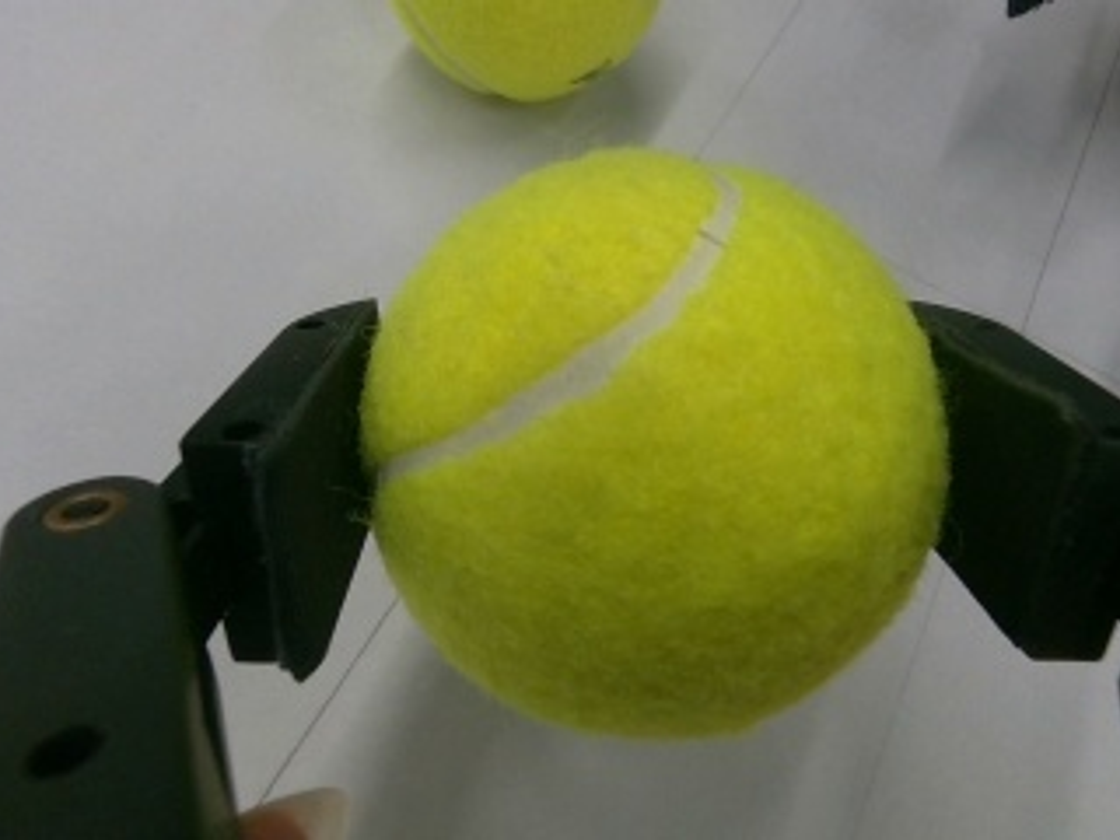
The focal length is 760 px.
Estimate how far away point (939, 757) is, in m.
0.141
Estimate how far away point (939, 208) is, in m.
0.201
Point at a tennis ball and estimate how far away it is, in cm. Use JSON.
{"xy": [652, 411], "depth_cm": 7.3}
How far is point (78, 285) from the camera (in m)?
0.158
